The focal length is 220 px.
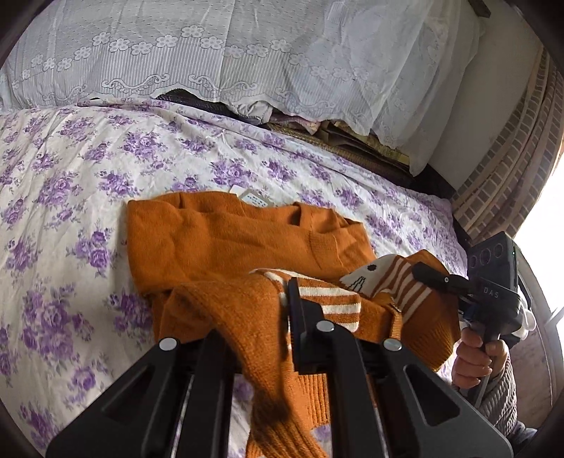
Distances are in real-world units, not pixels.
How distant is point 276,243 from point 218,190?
12.4 centimetres

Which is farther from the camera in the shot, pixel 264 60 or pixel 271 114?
pixel 271 114

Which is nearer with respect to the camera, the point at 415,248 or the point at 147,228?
the point at 147,228

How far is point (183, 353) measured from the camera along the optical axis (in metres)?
0.067

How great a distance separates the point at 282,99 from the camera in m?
0.489

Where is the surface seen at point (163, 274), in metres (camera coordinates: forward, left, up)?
(0.170, 0.103, -0.038)

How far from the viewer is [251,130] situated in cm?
39.8

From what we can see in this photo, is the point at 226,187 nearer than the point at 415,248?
Yes

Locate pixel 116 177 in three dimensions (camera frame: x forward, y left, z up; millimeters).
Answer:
(218, 213, 70)

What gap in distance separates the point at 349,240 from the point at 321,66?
0.445 metres

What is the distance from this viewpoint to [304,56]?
15.95 inches

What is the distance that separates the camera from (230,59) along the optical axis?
39.1 centimetres

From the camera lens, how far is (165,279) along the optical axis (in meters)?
0.166

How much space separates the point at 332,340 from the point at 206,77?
0.571m

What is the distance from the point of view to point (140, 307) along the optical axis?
6.07 inches

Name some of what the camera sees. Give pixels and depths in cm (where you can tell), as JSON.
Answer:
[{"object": "brick-pattern wall", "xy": [508, 169]}, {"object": "small orange knit cardigan", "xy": [226, 243], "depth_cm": 23.5}, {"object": "bed sheet", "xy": [71, 197]}]

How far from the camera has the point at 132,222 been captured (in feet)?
0.621

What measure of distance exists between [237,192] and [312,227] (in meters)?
0.124
